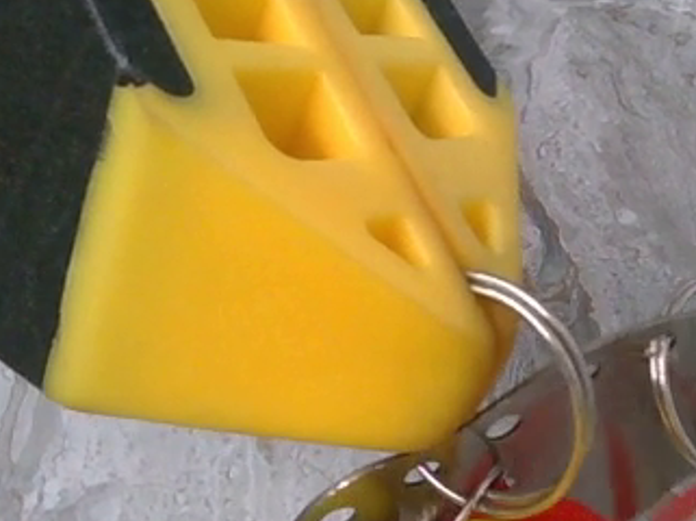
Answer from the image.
What is the depth value of the spot at (x=319, y=235)? approx. 7.0 centimetres
How far does the spot at (x=129, y=461) sit from the spot at (x=319, y=235)? approx. 29.1 centimetres
What's the length of the vector from the spot at (x=230, y=35) to the spot at (x=326, y=354)? approx. 3.2 centimetres
